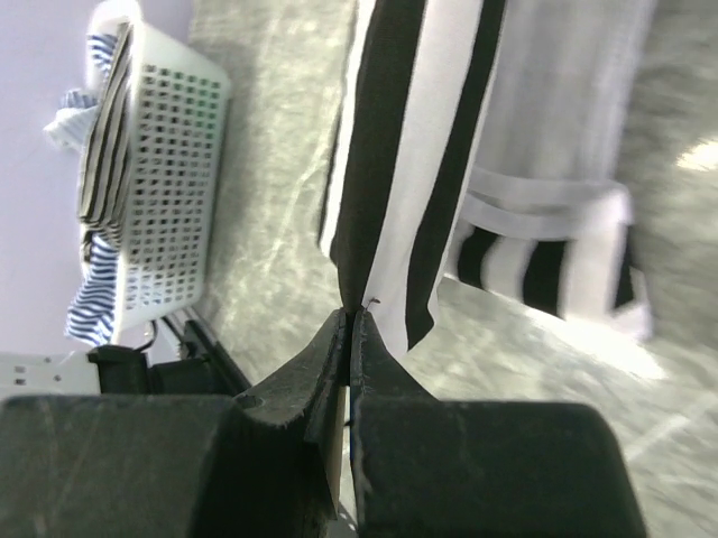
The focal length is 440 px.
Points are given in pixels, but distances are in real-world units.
- measured distance the point at 412,138 to the point at 248,193: 0.330 meters
- the point at 435,328 depth value: 0.260 meters
- the point at 139,94 z distance from camera: 0.393 meters
- the point at 172,34 ↔ the point at 447,210 distance: 0.592 meters
